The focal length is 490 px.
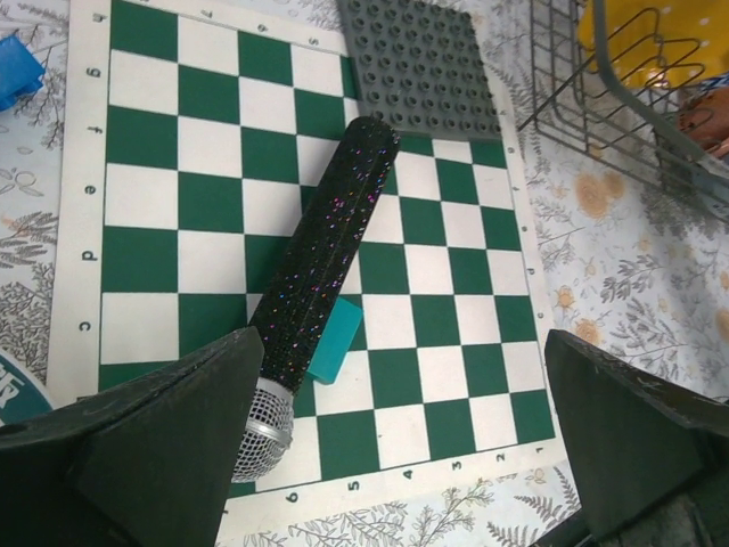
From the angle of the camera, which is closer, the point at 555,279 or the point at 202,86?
the point at 202,86

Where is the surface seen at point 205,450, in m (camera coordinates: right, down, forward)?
(-0.035, 0.040, 0.113)

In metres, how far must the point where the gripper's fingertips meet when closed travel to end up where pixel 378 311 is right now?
0.178

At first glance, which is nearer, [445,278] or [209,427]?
[209,427]

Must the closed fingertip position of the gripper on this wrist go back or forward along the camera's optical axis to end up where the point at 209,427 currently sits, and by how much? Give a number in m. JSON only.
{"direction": "back", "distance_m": 0.034}

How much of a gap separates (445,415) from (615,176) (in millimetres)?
319

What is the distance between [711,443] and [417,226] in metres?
0.300

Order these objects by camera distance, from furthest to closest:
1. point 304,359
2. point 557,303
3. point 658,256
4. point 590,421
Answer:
point 658,256 → point 557,303 → point 304,359 → point 590,421

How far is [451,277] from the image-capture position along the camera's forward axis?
35.8cm

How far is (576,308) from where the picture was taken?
406 mm

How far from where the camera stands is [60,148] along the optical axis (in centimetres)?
27.8

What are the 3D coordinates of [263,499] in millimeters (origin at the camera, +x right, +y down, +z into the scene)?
(-54, 122, 268)

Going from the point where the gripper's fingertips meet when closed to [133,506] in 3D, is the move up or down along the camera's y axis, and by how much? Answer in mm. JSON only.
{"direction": "down", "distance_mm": 19}

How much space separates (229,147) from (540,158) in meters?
0.276

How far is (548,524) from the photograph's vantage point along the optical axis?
337 millimetres

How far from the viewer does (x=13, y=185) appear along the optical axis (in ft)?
0.864

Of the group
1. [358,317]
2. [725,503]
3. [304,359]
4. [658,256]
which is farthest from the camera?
[658,256]

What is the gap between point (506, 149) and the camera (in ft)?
1.374

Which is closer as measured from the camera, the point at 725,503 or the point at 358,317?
the point at 725,503

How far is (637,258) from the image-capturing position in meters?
0.459

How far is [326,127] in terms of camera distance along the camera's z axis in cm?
34.9

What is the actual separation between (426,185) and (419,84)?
0.081 m

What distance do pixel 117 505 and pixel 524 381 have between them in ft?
1.070

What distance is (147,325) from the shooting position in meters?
0.269

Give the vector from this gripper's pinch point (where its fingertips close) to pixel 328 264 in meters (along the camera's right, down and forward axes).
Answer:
(-0.030, -0.025, 0.131)

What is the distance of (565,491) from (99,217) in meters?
0.358

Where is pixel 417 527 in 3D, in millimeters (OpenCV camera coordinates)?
(33, 157, 298)
